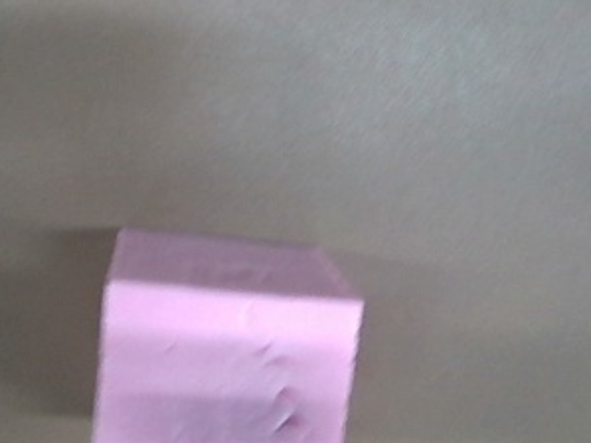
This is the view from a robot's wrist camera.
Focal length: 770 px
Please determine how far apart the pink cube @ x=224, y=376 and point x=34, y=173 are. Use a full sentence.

The segment joining the pink cube @ x=224, y=376 and point x=34, y=173 has a length of 8.9cm.

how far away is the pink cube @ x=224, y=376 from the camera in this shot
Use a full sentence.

The z-distance from the camera to the pink cube @ x=224, y=376 is 19.3cm.

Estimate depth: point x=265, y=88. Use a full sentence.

In this image, the depth of point x=265, y=88 is roughly 23.3cm.

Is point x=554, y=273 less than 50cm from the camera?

yes

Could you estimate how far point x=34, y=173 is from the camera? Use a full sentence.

The distance between the lens and point x=34, y=173 is 22.9cm.

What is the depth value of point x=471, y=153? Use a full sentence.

From the viewpoint of this photo, point x=471, y=153 is 24.5cm away.

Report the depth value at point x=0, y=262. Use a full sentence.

The depth of point x=0, y=262 is 23.3cm.

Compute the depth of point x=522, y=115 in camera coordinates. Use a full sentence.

Along the camera's viewing axis, point x=522, y=115 is 24.5cm out.

